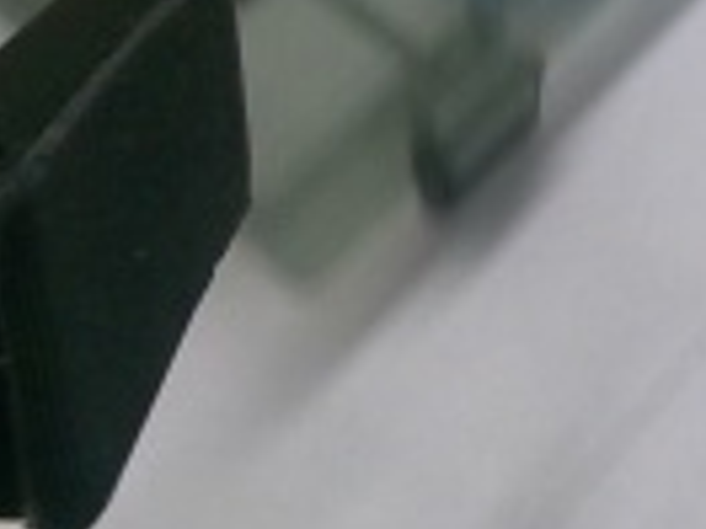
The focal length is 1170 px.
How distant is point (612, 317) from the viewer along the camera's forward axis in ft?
0.649

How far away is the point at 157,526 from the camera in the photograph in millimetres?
198

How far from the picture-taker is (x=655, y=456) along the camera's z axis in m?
0.188

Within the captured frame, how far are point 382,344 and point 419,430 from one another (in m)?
0.016

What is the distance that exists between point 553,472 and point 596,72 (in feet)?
0.248

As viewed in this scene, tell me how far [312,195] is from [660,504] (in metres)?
0.074

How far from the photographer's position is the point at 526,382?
196 millimetres

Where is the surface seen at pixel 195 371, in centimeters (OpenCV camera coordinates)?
(-2.5, 1.7, 20.6)

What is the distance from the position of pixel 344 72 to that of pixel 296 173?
0.054 m

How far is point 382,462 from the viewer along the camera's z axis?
0.642ft

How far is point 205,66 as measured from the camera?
0.099 metres

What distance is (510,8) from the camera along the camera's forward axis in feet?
0.602

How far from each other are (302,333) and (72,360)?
0.124 meters

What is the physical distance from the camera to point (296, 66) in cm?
22.5

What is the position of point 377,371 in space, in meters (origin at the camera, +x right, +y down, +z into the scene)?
(0.005, 0.017, 0.201)

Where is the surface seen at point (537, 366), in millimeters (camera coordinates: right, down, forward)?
(31, 17, 197)

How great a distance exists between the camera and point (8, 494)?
0.084m

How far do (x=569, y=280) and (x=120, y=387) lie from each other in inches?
4.87
